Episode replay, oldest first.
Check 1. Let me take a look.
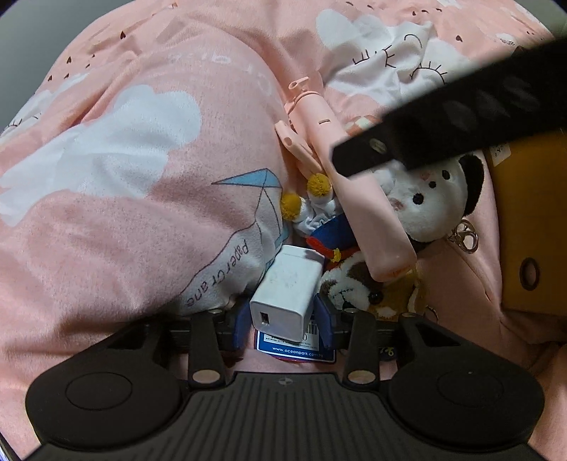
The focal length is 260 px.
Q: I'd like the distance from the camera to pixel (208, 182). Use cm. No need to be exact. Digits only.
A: 11
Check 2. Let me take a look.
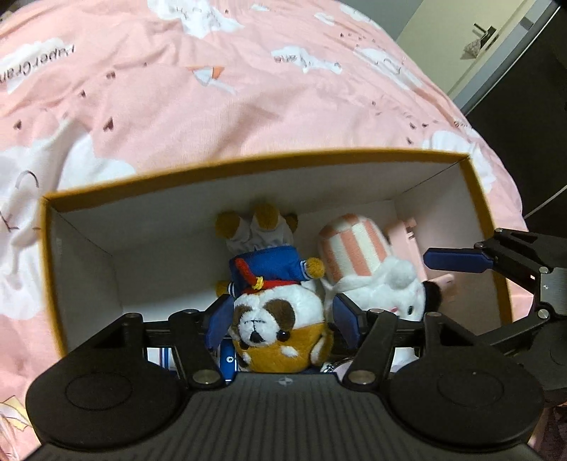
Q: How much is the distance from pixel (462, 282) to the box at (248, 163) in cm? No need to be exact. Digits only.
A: 23
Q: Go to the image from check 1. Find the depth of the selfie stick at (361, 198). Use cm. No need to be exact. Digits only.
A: 15
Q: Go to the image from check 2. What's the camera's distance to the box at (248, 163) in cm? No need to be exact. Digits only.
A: 11
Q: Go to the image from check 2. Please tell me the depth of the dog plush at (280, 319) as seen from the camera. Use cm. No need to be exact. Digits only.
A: 16
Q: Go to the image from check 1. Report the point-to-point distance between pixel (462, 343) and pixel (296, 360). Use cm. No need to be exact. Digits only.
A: 12
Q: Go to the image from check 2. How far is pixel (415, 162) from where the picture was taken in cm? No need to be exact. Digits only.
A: 18
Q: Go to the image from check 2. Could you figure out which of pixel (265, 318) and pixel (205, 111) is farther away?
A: pixel (205, 111)
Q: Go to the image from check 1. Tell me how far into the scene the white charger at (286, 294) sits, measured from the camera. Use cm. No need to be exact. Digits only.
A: 14
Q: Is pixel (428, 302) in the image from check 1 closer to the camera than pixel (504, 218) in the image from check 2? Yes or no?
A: Yes
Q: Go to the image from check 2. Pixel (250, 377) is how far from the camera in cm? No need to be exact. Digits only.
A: 6
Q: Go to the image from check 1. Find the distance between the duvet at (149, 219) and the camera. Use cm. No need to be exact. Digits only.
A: 9
